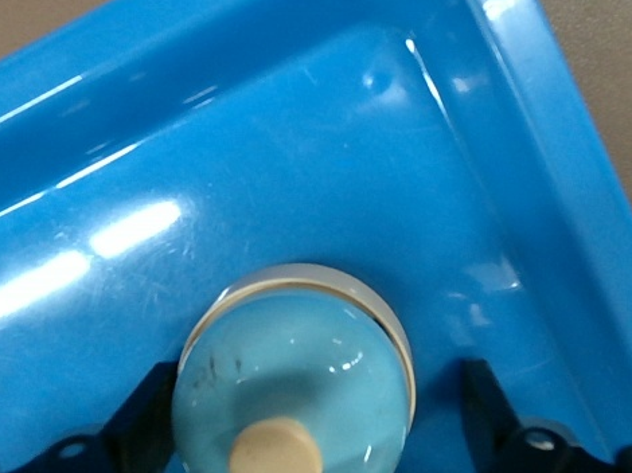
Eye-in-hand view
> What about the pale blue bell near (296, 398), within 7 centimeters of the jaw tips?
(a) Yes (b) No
(a) Yes
